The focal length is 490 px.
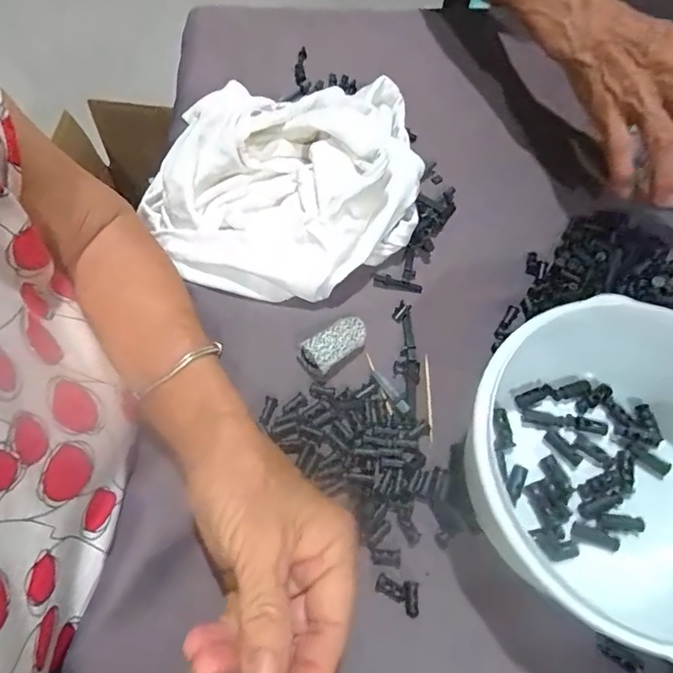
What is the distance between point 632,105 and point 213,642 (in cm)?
38.8

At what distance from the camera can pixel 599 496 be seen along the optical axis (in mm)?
286

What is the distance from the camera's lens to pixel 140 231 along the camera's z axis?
0.32 metres

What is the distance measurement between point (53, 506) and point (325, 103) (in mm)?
312

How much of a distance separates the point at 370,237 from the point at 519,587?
23.2 centimetres

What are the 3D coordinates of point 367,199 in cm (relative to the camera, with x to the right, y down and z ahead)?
(2.1, -9.2, 32.9)

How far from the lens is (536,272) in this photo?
358mm

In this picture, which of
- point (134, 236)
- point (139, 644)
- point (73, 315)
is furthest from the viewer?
point (134, 236)

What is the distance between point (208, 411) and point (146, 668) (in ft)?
0.44

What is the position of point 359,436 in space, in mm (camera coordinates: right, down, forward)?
(14, 62, 304)

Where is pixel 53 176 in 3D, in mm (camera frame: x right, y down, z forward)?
(-169, -96, 293)

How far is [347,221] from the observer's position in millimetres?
326

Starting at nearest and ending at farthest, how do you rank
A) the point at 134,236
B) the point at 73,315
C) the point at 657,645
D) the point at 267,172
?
the point at 657,645
the point at 73,315
the point at 134,236
the point at 267,172

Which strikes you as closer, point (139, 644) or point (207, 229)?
point (139, 644)

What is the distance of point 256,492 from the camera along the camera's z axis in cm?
22.3

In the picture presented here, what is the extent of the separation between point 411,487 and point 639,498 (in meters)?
0.13

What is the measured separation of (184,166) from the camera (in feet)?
1.18

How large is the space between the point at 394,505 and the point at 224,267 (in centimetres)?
19.4

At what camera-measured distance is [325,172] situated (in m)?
0.34

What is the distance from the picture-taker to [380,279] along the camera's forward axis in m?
0.35

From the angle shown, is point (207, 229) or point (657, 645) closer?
point (657, 645)

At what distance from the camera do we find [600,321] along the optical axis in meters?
0.27

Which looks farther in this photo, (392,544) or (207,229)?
(207,229)
